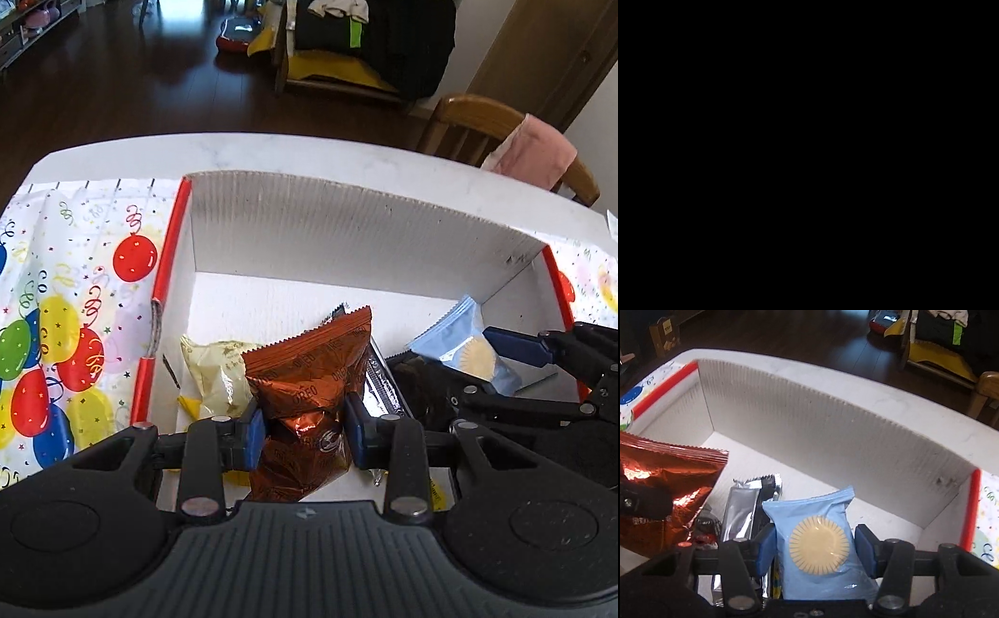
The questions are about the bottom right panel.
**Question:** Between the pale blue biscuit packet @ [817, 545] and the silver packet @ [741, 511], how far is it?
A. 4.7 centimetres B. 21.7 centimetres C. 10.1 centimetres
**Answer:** C

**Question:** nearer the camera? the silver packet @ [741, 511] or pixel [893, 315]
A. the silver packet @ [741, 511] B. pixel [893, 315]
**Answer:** A

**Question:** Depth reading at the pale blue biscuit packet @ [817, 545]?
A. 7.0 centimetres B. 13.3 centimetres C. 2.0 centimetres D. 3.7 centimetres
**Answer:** B

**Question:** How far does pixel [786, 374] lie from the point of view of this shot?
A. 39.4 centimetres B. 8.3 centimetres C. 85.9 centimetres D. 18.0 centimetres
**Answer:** A

